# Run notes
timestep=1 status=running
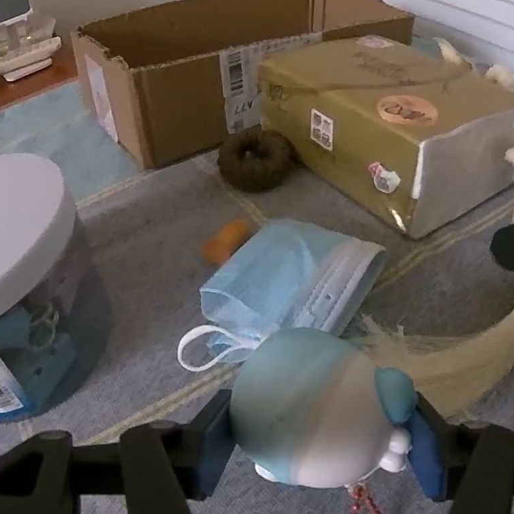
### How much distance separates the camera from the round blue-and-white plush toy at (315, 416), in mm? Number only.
124

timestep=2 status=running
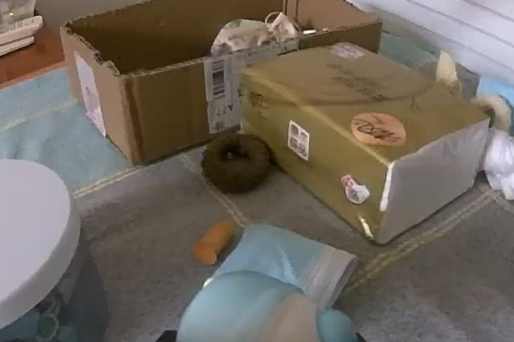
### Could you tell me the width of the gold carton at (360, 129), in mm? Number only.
145

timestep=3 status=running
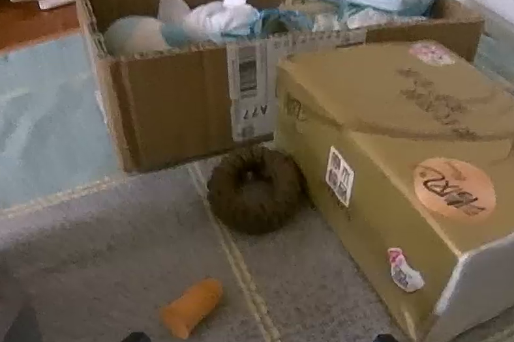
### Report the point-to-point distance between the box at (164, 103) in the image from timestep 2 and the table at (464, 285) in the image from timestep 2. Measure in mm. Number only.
211

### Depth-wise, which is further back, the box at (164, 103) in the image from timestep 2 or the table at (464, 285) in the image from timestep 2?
box

